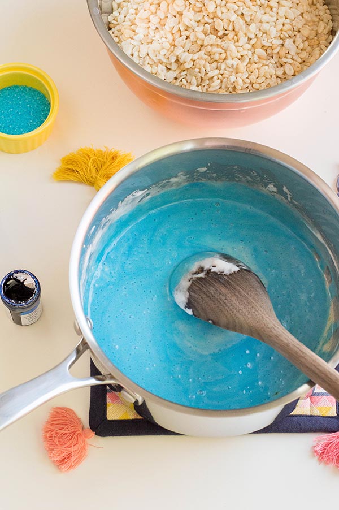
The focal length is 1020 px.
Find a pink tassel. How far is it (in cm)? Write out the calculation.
Location: (65, 438)
Edges: (60, 407), (71, 469)
Apparent size = √((71 - 60)² + (469 - 407)²) = 63 px
Real size ≈ 4.4 cm
Depth = focal length · real size / apparent size = 1020 · 4.4 / 63 = 71.2 cm
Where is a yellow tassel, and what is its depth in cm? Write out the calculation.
Location: (91, 165)
Edges: (53, 173), (133, 158)
Apparent size = √((133 - 53)² + (173 - 158)²) = 81 px
Real size ≈ 6.3 cm
Depth = focal length · real size / apparent size = 1020 · 6.3 / 81 = 79.3 cm
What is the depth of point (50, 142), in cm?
79.7
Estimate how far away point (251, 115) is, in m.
0.749
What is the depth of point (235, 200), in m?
0.768
